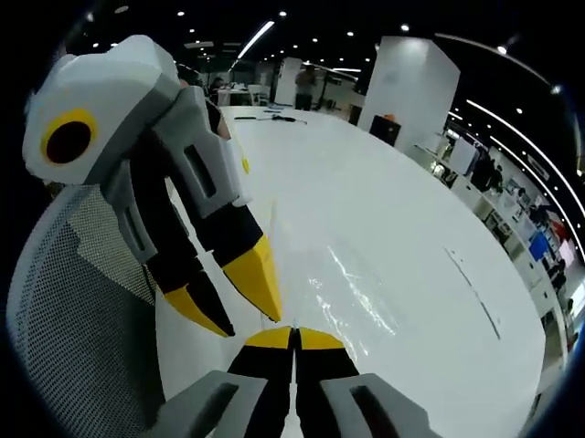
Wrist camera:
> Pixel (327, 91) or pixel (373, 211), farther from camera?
pixel (327, 91)
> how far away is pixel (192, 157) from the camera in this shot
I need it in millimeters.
roughly 75 mm
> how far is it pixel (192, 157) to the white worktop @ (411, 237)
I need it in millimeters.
roughly 432 mm
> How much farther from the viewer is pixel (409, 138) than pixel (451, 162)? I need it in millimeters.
roughly 415 mm
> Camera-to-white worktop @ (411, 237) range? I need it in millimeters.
roughly 373 mm
